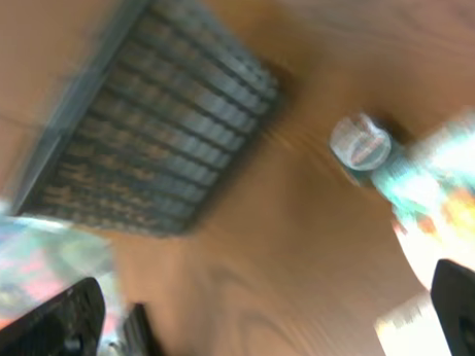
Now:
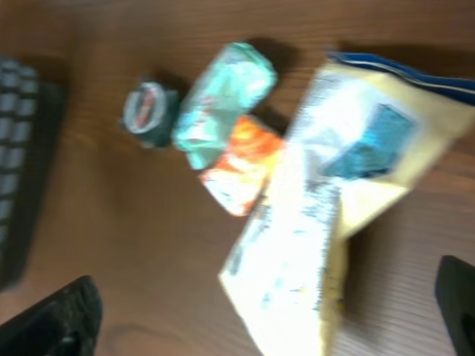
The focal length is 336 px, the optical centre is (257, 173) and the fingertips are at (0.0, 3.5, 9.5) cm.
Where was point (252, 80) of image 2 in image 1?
out of view
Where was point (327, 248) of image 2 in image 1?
out of view
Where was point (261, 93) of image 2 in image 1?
out of view
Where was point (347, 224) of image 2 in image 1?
out of view
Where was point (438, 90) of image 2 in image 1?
out of view
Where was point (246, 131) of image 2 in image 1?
[466, 211]
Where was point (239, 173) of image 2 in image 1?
[438, 240]
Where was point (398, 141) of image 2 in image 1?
out of view
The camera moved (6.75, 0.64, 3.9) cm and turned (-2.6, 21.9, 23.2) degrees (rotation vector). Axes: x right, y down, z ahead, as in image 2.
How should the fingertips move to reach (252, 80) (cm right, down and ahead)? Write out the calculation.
Same point in image 1: out of view, so can't triangulate
Estimated depth ≈ 26.5 cm
Right of the camera = (x − centre x) × depth / focal length = (252 − 257) × 26.5 / 336 = -0.4 cm
Down from the camera = (y − centre y) × depth / focal length = (80 − 173) × 26.5 / 336 = -7.3 cm
Offset = (right, down, depth) − fingertips = (-0.4, -7.3, 26.5) − (0.0, 3.5, 9.5) = (-0.4, -10.8, 17.0) cm
Between the fingers? no
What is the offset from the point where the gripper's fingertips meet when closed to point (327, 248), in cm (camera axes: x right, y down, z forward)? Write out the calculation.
Same point in image 1: out of view, so can't triangulate
Estimated depth ≈ 16.9 cm
Right of the camera = (x − centre x) × depth / focal length = (327 − 257) × 16.9 / 336 = 3.5 cm
Down from the camera = (y − centre y) × depth / focal length = (248 − 173) × 16.9 / 336 = 3.8 cm
Offset = (right, down, depth) − fingertips = (3.5, 3.8, 16.9) − (0.0, 3.5, 9.5) = (3.5, 0.3, 7.4) cm
Between the fingers? no
